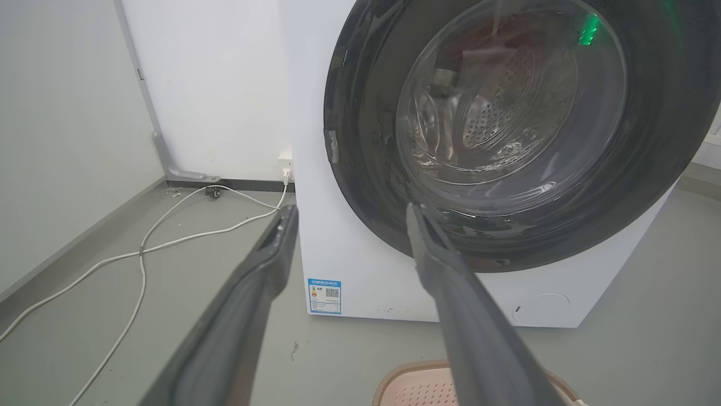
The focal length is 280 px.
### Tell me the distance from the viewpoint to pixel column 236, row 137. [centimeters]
Roughly 113.8 cm.

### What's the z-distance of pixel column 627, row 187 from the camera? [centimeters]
Depth: 40.5 cm.

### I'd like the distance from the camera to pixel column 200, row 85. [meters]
Maybe 1.020 m.

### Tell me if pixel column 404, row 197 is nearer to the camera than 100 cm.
Yes

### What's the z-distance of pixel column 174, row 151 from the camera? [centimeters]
That's 118.4 cm.

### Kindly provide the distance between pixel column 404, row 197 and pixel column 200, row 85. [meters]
0.955 m or so.

